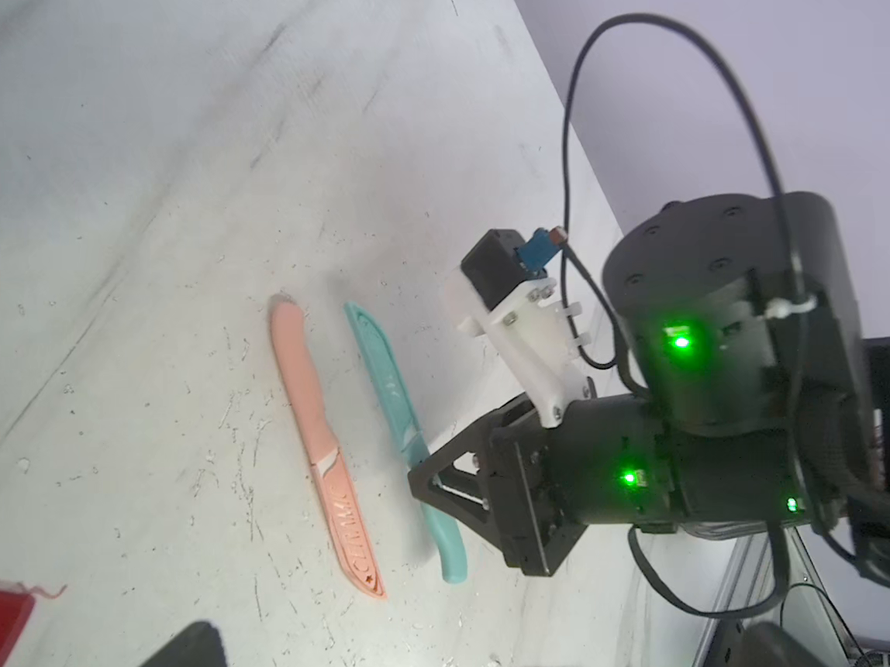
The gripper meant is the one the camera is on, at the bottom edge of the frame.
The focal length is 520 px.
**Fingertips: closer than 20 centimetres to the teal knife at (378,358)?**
No

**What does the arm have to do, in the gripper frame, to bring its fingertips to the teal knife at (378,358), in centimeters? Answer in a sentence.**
You'd move 7.2 centimetres to the left, 6.7 centimetres down and 24.3 centimetres forward.

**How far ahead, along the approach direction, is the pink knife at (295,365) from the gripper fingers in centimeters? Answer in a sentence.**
The fingertips would draw level with the pink knife at (295,365) after a forward move of 20.3 centimetres.

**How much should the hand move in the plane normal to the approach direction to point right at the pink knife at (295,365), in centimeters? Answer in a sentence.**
Move the gripper 11.0 centimetres to the left and 5.1 centimetres down.

